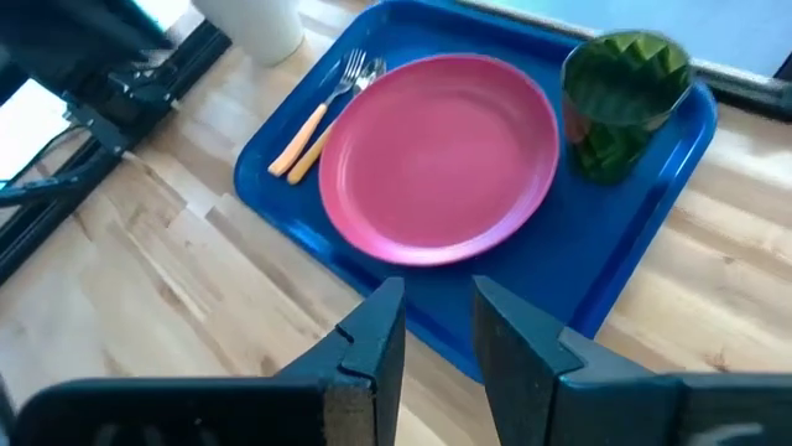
1. Estimate the distance that separates the tray at (564, 262) and the green cup at (625, 72).
17.4 centimeters
2. Estimate the distance that separates the plate at (438, 162) and the fork at (353, 68).
20.9 centimeters
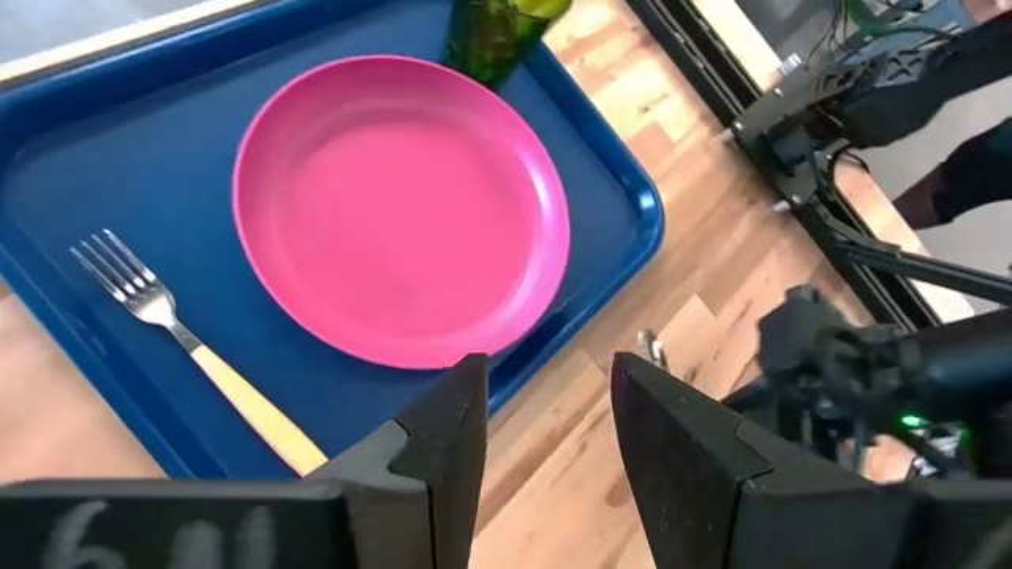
3. Estimate the distance that separates the tray at (120, 131) and the pink plate at (399, 198).
19.4 centimeters
